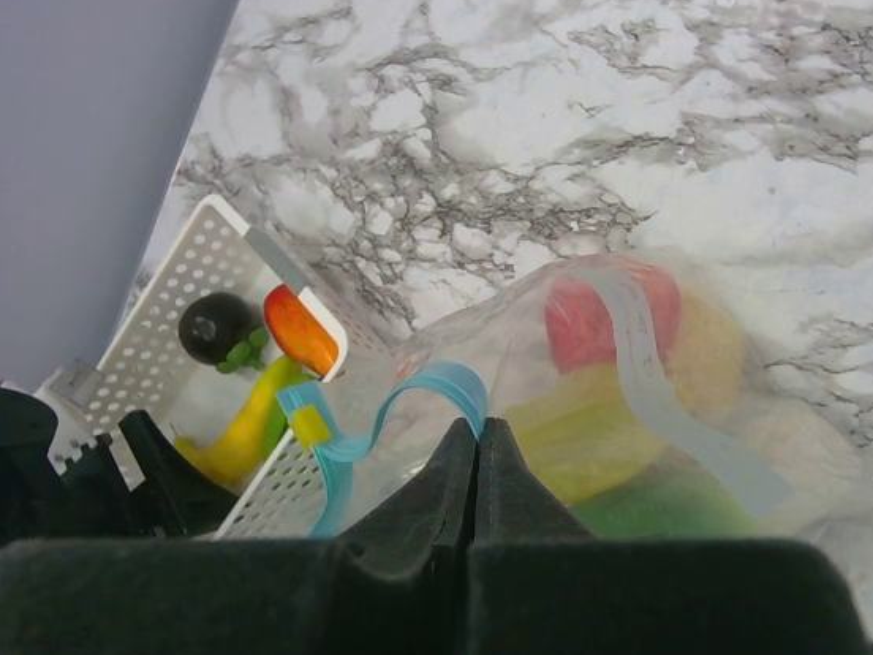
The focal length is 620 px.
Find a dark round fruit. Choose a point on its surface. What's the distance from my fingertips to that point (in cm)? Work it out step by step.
Where the fingertips would meet: at (483, 432), depth ≈ 14.9 cm
Dark round fruit: at (217, 321), depth ≈ 50.9 cm
Ahead = object depth - fingertip depth = 50.9 - 14.9 = 36.0 cm
Right of the fingertips ≈ -23.4 cm
Down from the fingertips ≈ -4.3 cm
Straight-line distance = sqrt(ahead^2 + right^2 + down^2) = sqrt(36.0^2 + (-23.4)^2 + (-4.3)^2) = 43.2 cm
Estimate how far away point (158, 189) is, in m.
0.692
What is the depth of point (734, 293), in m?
0.385
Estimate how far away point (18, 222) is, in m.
0.595
